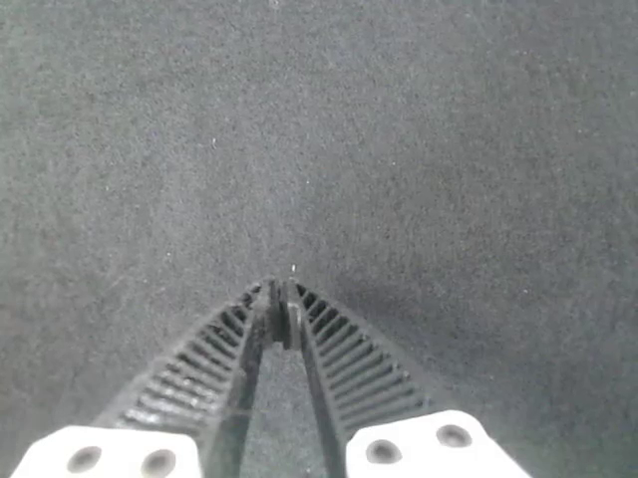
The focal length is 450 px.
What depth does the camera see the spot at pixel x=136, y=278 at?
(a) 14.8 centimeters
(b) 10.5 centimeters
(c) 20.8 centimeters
(a) 14.8 centimeters
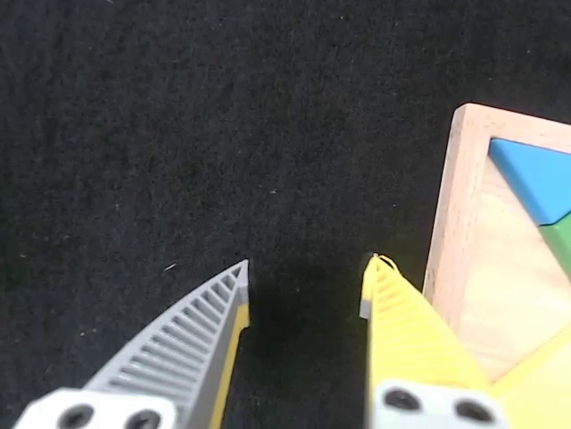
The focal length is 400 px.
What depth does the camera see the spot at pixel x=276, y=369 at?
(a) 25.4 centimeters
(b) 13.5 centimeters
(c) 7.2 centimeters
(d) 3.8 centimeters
(b) 13.5 centimeters
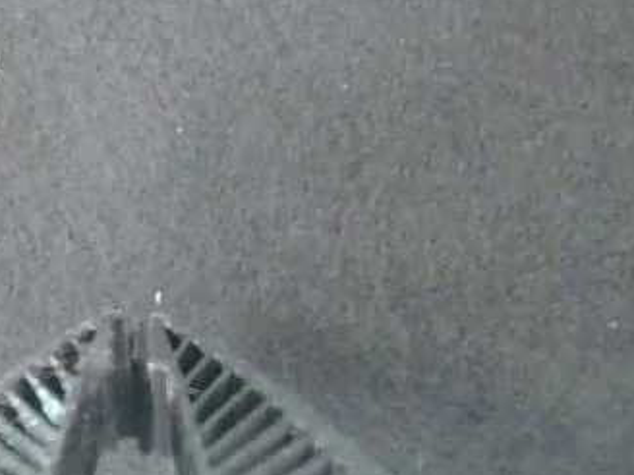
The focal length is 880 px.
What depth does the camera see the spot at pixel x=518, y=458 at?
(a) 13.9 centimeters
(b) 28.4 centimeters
(a) 13.9 centimeters
